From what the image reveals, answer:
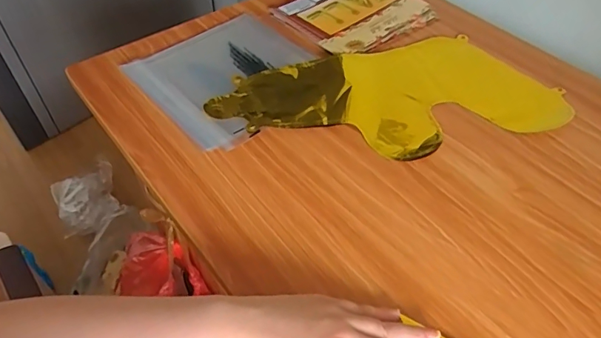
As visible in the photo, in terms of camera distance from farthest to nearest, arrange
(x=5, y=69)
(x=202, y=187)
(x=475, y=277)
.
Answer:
(x=5, y=69) > (x=202, y=187) > (x=475, y=277)

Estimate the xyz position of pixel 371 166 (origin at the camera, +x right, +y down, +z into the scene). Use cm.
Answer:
(7.7, -0.3, 48.9)

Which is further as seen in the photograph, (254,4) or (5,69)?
(5,69)

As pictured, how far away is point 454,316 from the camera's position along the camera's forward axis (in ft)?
1.250

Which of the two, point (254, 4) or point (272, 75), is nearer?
point (272, 75)

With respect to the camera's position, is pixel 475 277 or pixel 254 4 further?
pixel 254 4

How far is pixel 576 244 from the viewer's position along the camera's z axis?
0.433 metres

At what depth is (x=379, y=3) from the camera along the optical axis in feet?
2.272

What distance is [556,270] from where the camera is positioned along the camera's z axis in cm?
41.6

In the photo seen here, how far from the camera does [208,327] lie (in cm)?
32.8

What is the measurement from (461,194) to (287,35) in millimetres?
334

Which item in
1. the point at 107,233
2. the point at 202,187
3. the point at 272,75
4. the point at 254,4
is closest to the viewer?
the point at 202,187

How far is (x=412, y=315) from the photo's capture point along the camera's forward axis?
383mm

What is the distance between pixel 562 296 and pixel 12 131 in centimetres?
179.5

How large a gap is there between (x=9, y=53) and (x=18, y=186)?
46.3 cm

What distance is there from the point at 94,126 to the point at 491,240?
4.311 feet

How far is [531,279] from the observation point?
40.9 centimetres

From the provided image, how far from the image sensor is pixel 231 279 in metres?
0.408

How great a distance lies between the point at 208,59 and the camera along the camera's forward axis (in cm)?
60.4

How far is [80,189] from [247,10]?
845 mm

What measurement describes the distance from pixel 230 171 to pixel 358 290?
184mm

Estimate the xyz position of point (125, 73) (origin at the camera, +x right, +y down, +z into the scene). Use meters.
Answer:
(-0.227, -0.124, 0.579)

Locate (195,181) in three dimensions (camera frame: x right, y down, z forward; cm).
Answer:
(-11.2, 1.4, 47.6)
